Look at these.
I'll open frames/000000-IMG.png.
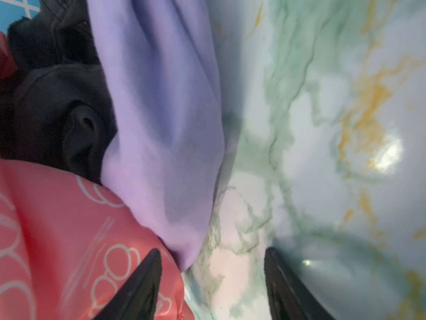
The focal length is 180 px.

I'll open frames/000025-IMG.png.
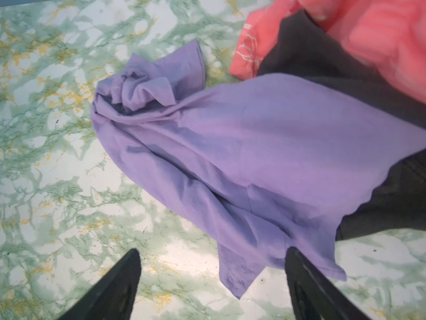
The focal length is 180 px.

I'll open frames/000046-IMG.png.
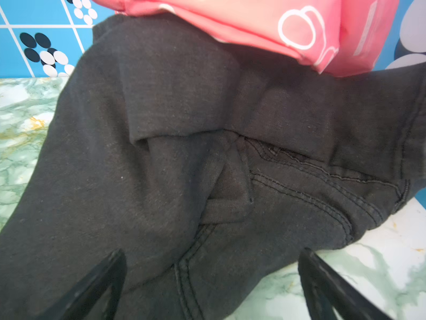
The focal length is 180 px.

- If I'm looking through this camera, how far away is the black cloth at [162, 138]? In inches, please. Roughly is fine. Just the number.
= 4
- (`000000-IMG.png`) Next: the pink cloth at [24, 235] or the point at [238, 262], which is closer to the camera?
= pink cloth at [24, 235]
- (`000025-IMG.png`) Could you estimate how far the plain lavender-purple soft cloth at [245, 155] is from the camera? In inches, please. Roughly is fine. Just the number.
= 8
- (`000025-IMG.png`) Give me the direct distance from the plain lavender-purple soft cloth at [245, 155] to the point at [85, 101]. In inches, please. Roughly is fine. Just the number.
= 14
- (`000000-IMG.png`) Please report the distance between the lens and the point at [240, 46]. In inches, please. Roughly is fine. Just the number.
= 3
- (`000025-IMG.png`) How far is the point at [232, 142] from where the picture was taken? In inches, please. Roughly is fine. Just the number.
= 8
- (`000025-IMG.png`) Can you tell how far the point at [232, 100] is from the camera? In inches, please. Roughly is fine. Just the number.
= 9
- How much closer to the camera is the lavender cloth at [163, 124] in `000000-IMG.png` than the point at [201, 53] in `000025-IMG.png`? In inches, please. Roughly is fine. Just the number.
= 9
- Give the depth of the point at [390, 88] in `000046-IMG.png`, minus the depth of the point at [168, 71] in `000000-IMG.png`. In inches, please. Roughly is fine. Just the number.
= 4
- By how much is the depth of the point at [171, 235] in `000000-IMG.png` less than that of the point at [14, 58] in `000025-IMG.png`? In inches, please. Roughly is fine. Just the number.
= 12
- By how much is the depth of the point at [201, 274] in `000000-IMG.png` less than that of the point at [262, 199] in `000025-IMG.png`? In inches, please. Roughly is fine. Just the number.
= 2
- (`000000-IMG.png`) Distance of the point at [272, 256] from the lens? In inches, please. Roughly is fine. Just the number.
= 3
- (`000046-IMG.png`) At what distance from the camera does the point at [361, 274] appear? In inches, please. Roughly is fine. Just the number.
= 6
